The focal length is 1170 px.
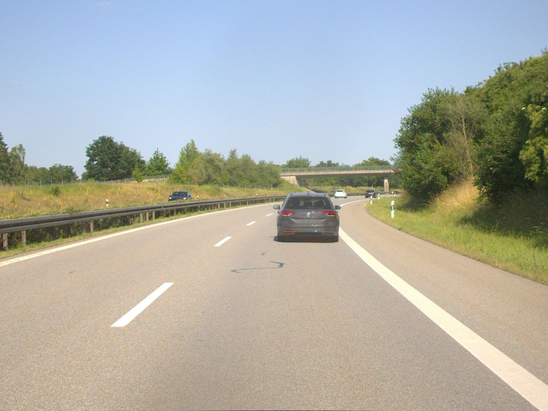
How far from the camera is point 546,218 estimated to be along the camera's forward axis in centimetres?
4060

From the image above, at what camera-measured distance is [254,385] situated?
901 centimetres

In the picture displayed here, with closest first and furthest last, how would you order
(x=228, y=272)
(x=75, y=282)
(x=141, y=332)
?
(x=141, y=332) → (x=75, y=282) → (x=228, y=272)

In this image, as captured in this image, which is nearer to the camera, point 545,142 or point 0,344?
point 0,344

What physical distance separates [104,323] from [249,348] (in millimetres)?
2348

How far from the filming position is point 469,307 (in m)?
15.2

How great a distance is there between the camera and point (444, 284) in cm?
1869

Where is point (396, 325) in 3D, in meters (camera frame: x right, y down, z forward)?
(1.38, 1.33, 13.14)

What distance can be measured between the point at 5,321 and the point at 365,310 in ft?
14.4

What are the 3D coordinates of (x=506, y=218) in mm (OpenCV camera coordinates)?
(9153, 496, 46280)

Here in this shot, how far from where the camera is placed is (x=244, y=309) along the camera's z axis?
14.6 m

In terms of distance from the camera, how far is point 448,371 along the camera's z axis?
9862 millimetres

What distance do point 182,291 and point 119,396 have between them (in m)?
8.40

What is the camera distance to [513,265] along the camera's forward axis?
903 inches

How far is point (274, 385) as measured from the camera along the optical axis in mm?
9103

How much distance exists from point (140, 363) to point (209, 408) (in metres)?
2.12

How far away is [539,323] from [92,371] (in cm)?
596

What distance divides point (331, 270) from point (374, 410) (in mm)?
13491

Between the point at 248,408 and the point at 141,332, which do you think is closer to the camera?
the point at 248,408

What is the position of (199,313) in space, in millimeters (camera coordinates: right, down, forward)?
(-883, 1282, 13975)

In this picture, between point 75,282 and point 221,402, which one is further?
point 75,282

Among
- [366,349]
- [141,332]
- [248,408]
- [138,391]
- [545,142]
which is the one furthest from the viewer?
[545,142]

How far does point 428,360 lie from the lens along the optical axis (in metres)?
10.5
